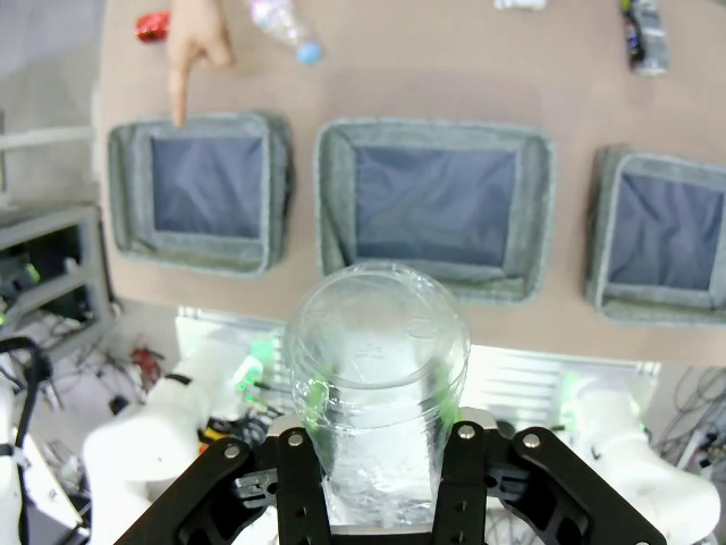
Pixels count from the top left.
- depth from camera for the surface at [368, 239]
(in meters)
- 0.583 m
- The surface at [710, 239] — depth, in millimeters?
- 471 mm
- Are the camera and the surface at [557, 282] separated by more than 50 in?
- no
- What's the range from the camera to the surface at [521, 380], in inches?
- 30.5 in
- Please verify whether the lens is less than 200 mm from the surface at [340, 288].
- yes
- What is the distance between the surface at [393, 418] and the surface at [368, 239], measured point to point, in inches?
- 19.4 in
